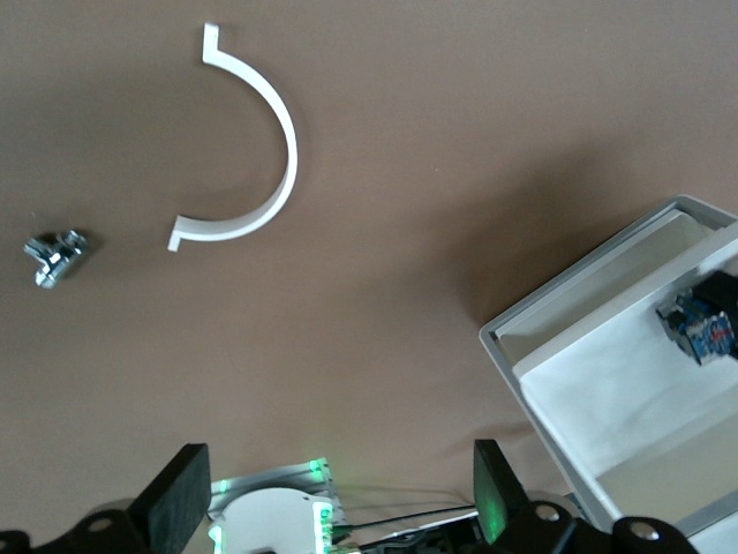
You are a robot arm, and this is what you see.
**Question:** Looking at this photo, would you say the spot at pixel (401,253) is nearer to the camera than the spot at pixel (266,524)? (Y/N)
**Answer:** Y

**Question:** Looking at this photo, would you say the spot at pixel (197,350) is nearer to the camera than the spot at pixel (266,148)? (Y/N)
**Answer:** N

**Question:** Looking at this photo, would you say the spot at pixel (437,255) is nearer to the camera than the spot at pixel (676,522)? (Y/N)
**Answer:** N

